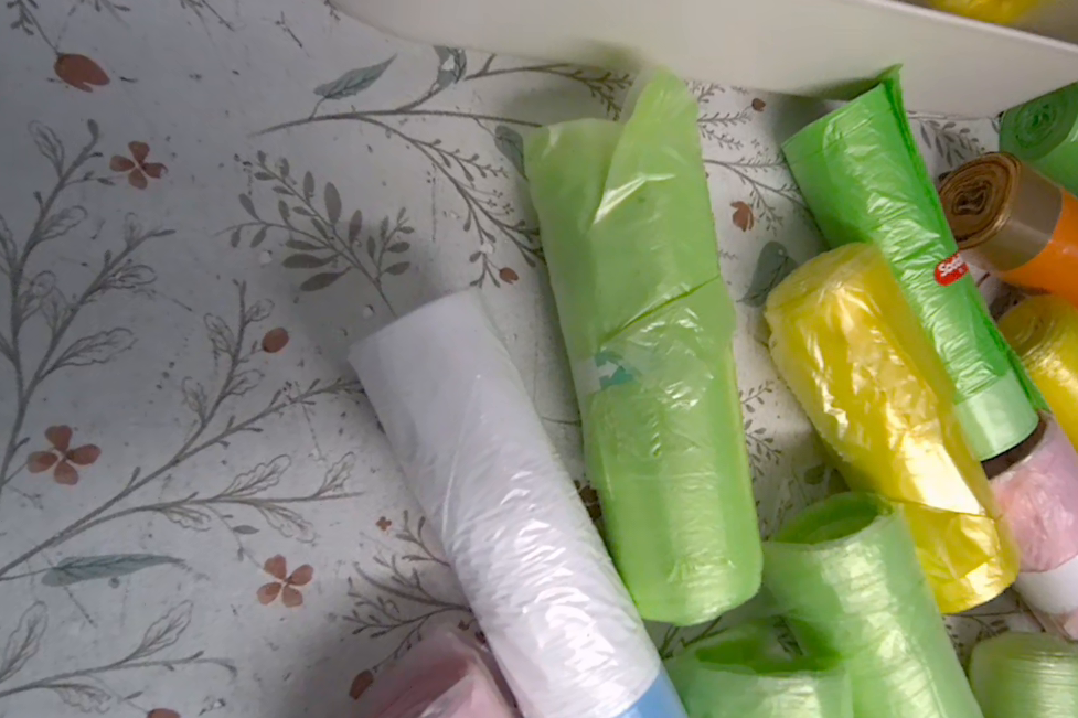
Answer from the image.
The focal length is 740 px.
What's the span of the yellow roll at (853, 352) along its longest direction? Answer: 5.3 inches
